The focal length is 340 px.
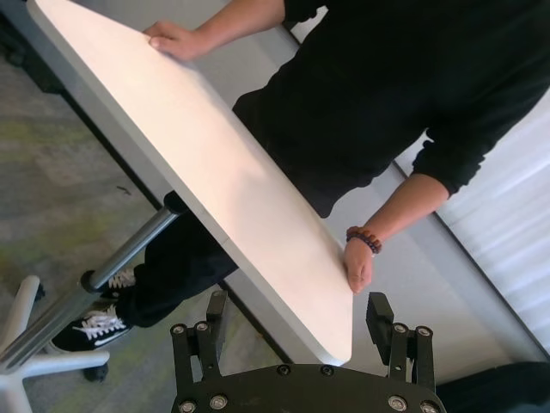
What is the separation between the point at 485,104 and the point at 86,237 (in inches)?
50.75

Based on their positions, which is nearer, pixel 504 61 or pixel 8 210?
pixel 504 61

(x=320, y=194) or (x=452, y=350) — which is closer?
(x=320, y=194)

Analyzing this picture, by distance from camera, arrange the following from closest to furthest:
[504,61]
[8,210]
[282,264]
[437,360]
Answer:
[282,264], [504,61], [8,210], [437,360]

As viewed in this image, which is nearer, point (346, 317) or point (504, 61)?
point (346, 317)

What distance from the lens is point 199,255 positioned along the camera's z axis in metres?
0.879

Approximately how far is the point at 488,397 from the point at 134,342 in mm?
1397

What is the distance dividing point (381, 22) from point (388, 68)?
8.3 centimetres

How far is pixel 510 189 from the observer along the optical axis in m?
1.305

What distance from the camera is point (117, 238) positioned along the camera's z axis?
1366 mm

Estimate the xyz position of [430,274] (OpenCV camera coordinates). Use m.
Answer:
(0.663, 0.282, 1.435)

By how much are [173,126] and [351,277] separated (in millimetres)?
398

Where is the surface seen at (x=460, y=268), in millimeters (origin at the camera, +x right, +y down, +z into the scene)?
(772, 252, 1405)

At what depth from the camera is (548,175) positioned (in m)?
1.274

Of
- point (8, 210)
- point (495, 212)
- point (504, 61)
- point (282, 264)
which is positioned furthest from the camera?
point (495, 212)

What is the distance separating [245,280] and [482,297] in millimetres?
1035

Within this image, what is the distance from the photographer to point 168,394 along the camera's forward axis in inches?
42.66

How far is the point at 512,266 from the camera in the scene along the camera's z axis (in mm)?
1360

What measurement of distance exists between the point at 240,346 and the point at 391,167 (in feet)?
3.295

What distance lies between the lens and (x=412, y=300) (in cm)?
147.4

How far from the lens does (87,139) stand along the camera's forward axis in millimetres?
1636

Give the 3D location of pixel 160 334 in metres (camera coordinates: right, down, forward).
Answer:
(-0.411, 0.451, 1.210)

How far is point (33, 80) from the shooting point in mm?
1602
